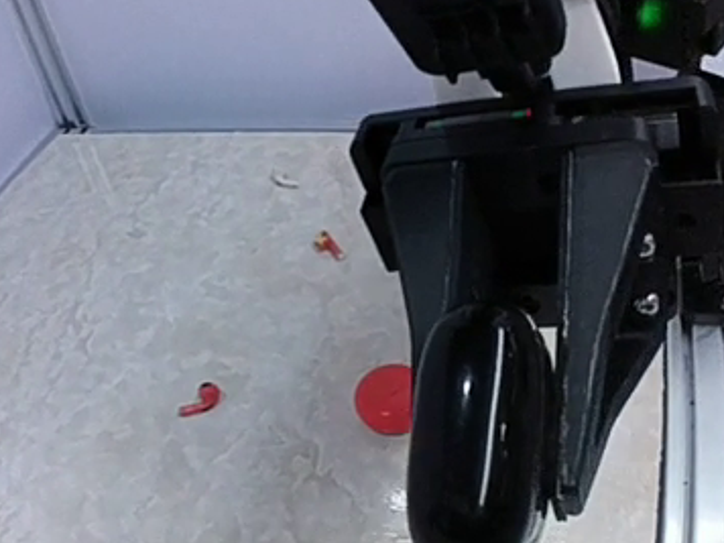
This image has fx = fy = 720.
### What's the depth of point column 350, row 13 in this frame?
723 mm.

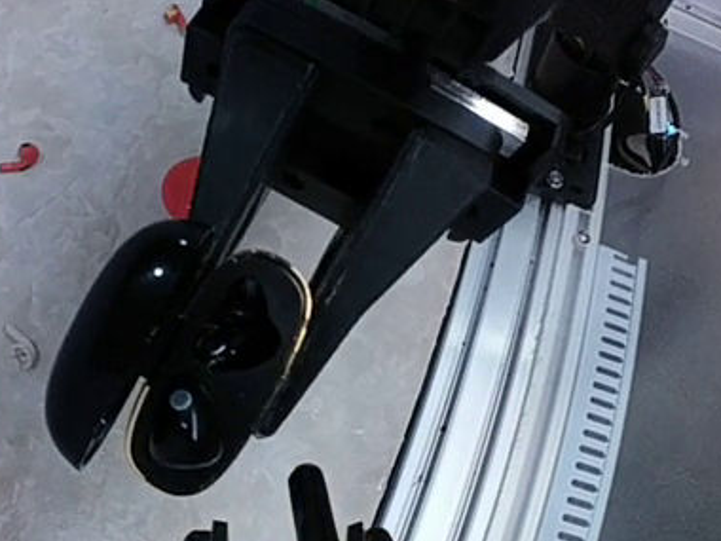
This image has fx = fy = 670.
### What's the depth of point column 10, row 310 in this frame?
379 mm.

